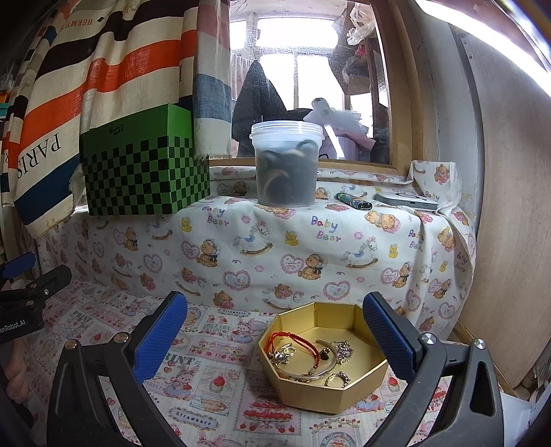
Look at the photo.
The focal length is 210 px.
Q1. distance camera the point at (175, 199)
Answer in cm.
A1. Approx. 23.0 centimetres

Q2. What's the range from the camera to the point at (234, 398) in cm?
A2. Approx. 14.3 centimetres

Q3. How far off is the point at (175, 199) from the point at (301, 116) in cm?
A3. Approx. 36.3 centimetres

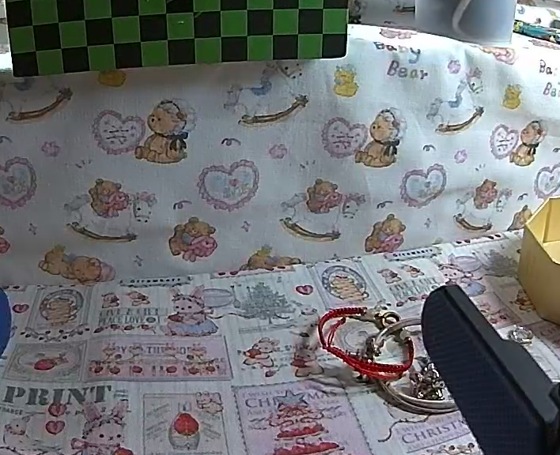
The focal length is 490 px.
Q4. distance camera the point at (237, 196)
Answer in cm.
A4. Approx. 29.1 centimetres

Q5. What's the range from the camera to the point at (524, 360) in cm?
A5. Approx. 8.1 centimetres

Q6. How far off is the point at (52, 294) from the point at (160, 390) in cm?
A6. Approx. 11.1 centimetres

